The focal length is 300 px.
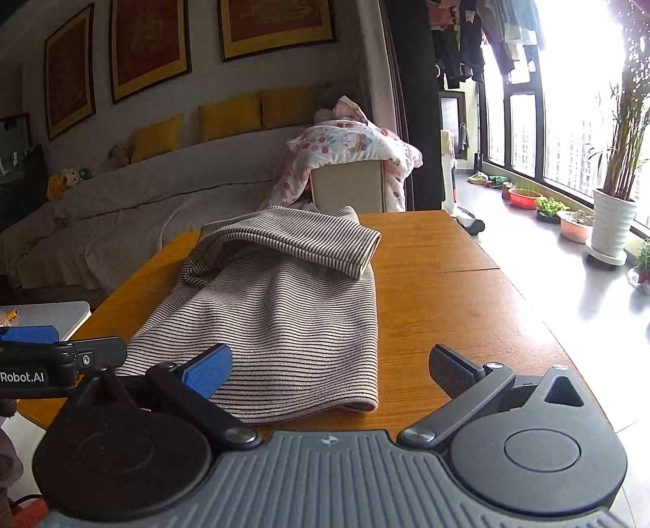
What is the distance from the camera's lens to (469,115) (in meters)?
3.291

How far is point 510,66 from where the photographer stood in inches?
71.45

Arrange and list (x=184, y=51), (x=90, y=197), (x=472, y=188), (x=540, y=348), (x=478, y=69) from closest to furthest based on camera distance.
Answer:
(x=540, y=348) → (x=184, y=51) → (x=90, y=197) → (x=478, y=69) → (x=472, y=188)

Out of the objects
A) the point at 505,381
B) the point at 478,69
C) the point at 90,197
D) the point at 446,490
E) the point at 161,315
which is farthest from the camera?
the point at 478,69

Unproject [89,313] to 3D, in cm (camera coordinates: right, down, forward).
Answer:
(-63.2, 10.1, 61.1)

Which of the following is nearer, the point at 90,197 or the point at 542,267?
the point at 542,267

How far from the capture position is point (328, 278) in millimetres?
347

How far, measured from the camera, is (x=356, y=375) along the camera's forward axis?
8.45 inches

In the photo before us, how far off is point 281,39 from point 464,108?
9.517 feet

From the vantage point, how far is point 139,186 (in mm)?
1606

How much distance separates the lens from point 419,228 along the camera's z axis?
515 millimetres

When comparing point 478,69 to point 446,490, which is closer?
point 446,490

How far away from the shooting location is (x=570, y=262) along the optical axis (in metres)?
1.383

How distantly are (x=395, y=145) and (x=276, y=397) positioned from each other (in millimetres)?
893

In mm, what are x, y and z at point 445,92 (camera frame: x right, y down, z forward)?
(1472, -2327, 3166)

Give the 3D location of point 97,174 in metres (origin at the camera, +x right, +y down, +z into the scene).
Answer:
(-1.781, -0.774, 1.722)

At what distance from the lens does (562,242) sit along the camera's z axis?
1.608 metres

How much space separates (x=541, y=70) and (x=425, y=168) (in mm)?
1981

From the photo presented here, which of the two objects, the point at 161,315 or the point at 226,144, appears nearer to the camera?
the point at 161,315

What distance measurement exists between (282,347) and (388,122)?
46.00 inches

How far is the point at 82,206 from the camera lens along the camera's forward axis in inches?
64.33

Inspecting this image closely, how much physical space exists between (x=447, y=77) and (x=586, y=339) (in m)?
2.737

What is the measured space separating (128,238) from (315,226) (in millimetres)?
1088
